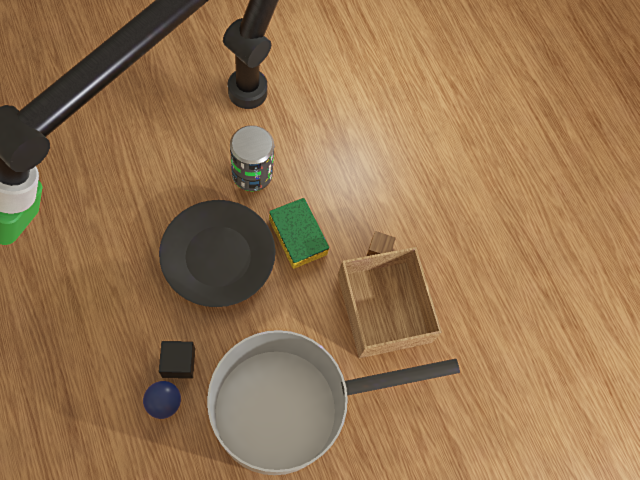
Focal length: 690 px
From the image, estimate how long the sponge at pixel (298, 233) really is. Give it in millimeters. 108 millimeters
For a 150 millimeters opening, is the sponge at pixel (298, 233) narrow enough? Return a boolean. True
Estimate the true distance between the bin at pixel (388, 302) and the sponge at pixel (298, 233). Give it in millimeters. 193 millimeters
